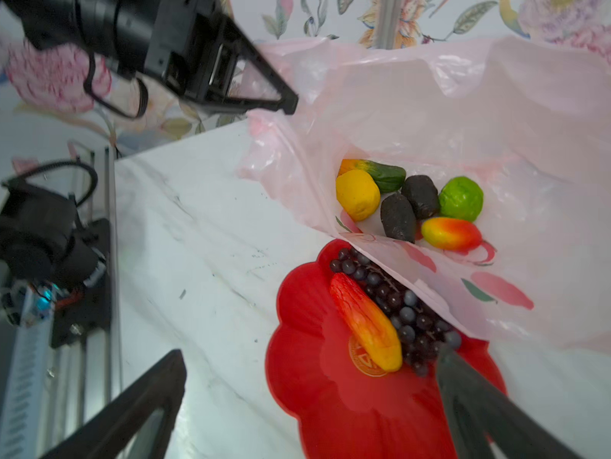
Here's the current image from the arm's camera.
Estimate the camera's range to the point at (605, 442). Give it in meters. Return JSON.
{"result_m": 0.270}
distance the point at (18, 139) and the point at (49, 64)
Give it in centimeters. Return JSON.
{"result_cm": 16.3}
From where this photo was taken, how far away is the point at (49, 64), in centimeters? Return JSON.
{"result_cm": 46.4}
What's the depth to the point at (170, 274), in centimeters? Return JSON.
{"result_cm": 40.6}
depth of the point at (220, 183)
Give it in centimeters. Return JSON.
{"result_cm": 51.2}
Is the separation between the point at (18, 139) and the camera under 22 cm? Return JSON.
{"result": false}
